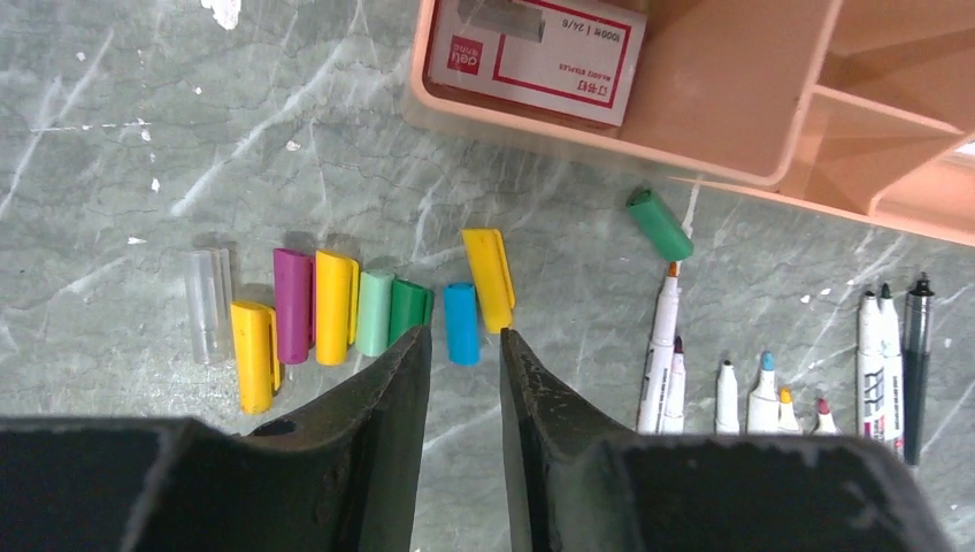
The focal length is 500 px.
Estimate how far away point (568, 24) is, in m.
0.16
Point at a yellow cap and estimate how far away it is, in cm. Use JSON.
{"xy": [252, 316], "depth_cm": 17.1}
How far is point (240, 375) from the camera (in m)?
0.18
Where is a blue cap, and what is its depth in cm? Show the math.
Location: (458, 293)
Edges: (459, 283), (465, 365)
Apparent size = sqrt((465 - 459)^2 + (365 - 283)^2) = 82 px
True size ≈ 3.2 cm
Depth = focal length * true size / apparent size = 500 * 3.2 / 82 = 19.5 cm
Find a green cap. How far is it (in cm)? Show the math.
Location: (654, 219)
Edges: (634, 192), (684, 258)
Apparent size = sqrt((684 - 634)^2 + (258 - 192)^2) = 83 px
True size ≈ 3.3 cm
Depth = focal length * true size / apparent size = 500 * 3.3 / 83 = 19.9 cm
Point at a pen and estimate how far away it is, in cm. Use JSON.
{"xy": [919, 296], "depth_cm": 23.0}
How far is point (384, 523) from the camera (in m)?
0.08
